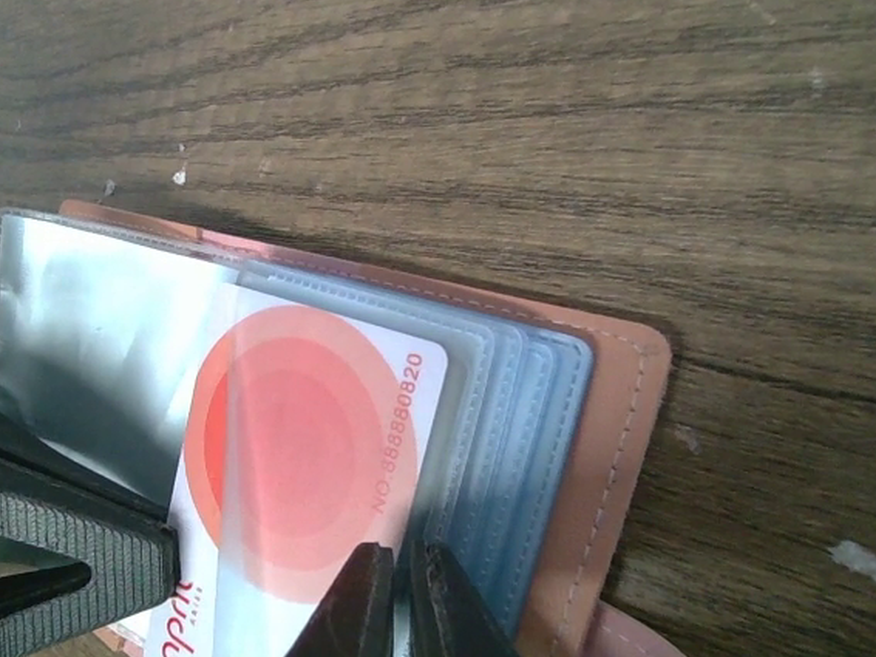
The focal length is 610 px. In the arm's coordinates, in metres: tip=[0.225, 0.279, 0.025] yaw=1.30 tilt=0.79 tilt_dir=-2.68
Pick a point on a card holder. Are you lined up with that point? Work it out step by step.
Card holder: pixel (628, 442)
Going straight down, the gripper lands at: (402, 580)
Error right in the picture ~ 0.031 m
Error up in the picture ~ 0.021 m
Picture right, in the arm's axes = (cos(yaw), sin(yaw)) = (cos(1.30), sin(1.30)) = (0.267, 0.964)
Picture up, in the arm's axes = (-sin(yaw), cos(yaw)) = (-0.964, 0.267)
Move = error right * picture right + error up * picture up = 0.031 * (0.267, 0.964) + 0.021 * (-0.964, 0.267) = (-0.012, 0.035) m
New position = tip + move = (0.225, 0.279) + (-0.012, 0.035) = (0.213, 0.314) m
Distance to move = sqrt((-0.012)**2 + 0.035**2) = 0.037 m
Lined up (within 0.02 m)? 0.037 >= 0.02, so no
